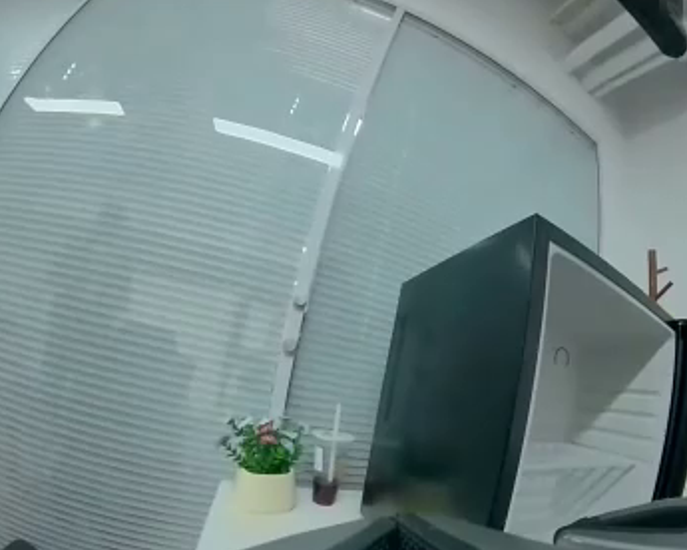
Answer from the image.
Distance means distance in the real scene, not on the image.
Kindly provide the distance between point (x=377, y=202) and point (x=518, y=262). Reply in plain English. The distance of point (x=377, y=202) from point (x=518, y=262) is about 57.0 cm.
Guess how far point (x=423, y=421) is from the lens. Reply in plain English. The z-distance from the camera to point (x=423, y=421) is 34.4 cm.
i need the depth for point (x=377, y=202)
Reply in plain English. From the viewpoint of this photo, point (x=377, y=202) is 80.9 cm away.
Point (x=624, y=166) is how far from the camera? Reply in plain English. Looking through the camera, point (x=624, y=166) is about 121.2 cm away.
Compared to point (x=375, y=525), how much farther from the lens is point (x=518, y=262)? Reply in plain English. In this image, point (x=518, y=262) is behind point (x=375, y=525) by roughly 19.4 cm.
Report the point-to-point distance between point (x=624, y=166) and point (x=379, y=527). Reply in plain English. Between point (x=624, y=166) and point (x=379, y=527), the distance is 196.6 cm.
